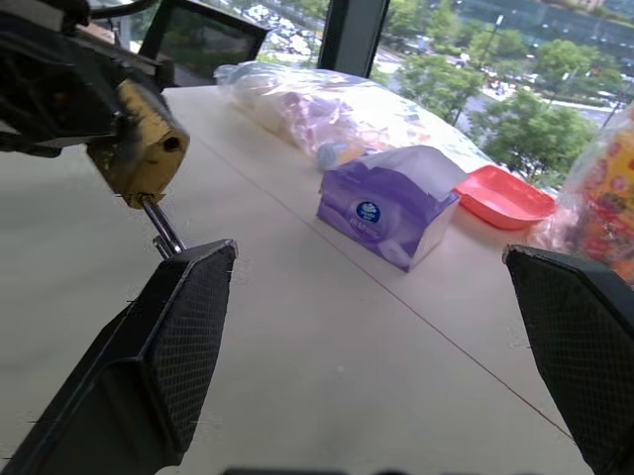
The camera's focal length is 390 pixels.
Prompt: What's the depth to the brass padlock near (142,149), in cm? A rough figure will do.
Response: ~12cm.

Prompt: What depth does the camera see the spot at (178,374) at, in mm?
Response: ~66mm.

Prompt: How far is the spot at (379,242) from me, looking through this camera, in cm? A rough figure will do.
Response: ~36cm.

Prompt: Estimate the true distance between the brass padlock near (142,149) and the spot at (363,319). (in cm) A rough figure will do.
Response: ~24cm.

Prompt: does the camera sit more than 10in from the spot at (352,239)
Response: Yes.

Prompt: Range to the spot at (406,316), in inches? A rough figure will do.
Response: ~13in.

